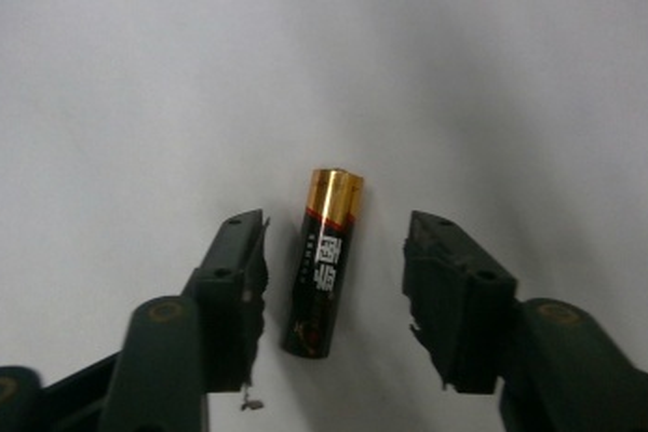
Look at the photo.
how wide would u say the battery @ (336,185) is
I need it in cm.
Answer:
1.2 centimeters
